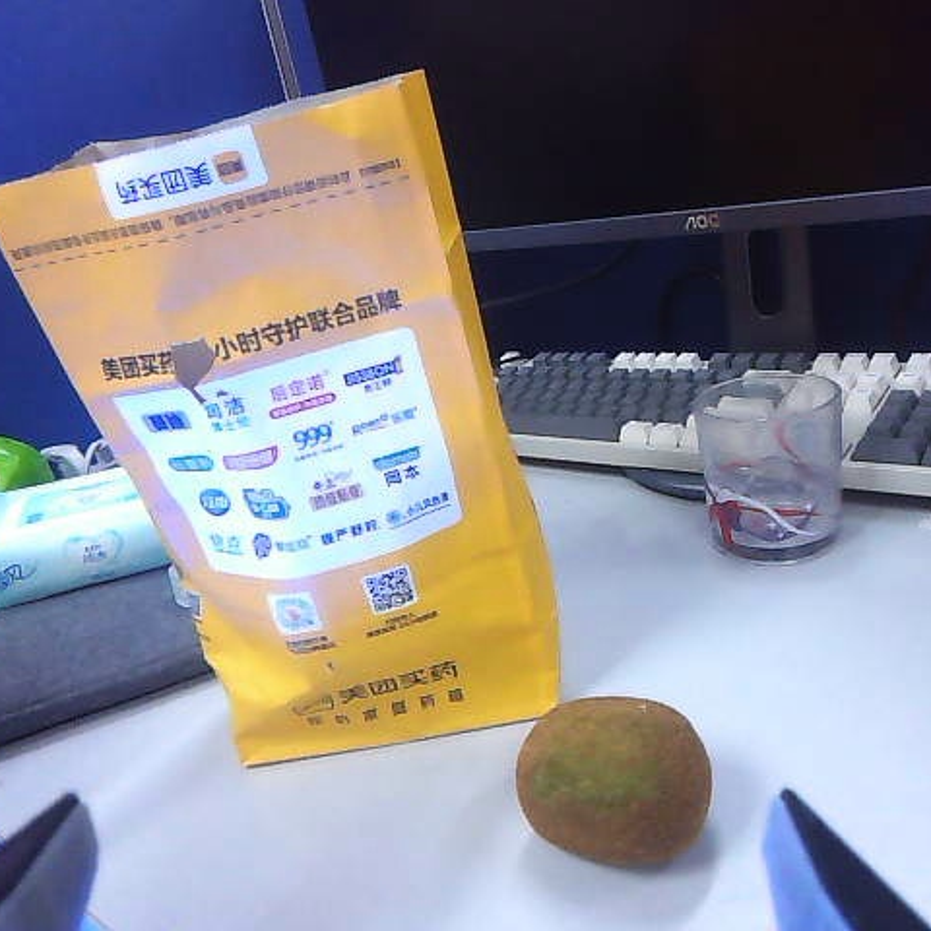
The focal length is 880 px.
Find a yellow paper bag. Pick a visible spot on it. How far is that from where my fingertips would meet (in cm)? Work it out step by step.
Where the fingertips would meet: pixel (431, 806), depth ≈ 9.6 cm
Yellow paper bag: pixel (245, 286), depth ≈ 30.6 cm
Ahead = object depth − fingertip depth = 30.6 − 9.6 = 21.0 cm
Right of the fingertips ≈ -8.4 cm
Down from the fingertips ≈ -9.8 cm
Total distance = √(ahead² + right² + down²) = √(21.0² + (-8.4)² + (-9.8)²) = 24.6 cm
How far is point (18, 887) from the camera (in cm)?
7.9
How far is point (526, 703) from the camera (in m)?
0.409
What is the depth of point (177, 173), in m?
0.285
